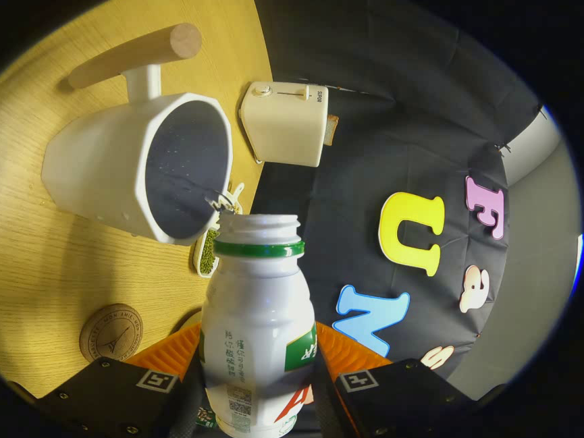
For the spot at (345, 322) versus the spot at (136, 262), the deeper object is the spot at (345, 322).
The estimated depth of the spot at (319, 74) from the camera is 78.5 centimeters.
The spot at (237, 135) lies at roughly 38.4 centimeters from the camera.
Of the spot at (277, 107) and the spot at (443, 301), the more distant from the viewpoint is the spot at (443, 301).
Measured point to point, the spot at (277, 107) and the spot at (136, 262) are 35.3 centimeters apart.
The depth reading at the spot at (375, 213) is 72.2 centimeters.
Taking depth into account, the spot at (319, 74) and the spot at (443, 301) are 118.6 centimeters apart.
